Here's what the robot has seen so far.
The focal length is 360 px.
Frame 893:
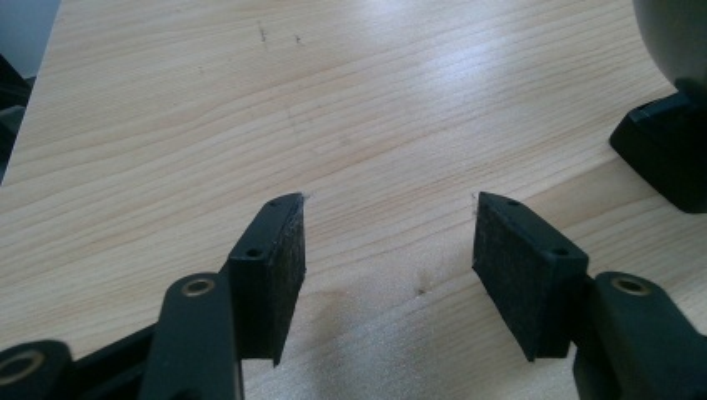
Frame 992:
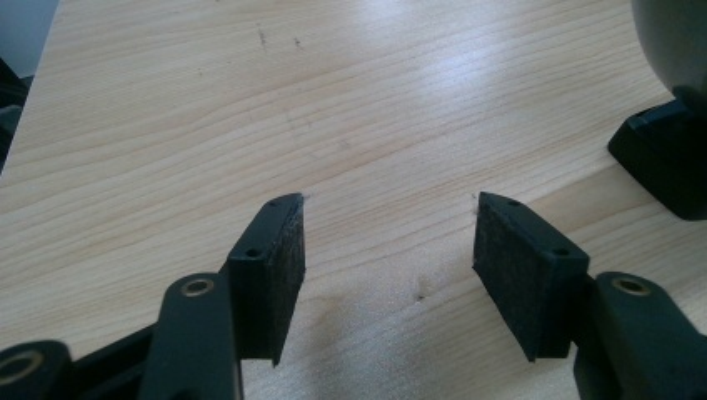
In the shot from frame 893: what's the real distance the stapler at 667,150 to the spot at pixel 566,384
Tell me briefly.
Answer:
I get 9.5 cm.
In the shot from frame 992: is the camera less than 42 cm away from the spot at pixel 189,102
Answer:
Yes
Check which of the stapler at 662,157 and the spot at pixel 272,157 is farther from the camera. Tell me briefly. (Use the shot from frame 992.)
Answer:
The spot at pixel 272,157 is farther.
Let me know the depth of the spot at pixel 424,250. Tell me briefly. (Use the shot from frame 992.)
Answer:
13.8 cm.
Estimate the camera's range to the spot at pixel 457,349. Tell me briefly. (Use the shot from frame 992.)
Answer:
Estimated at 11.6 cm.
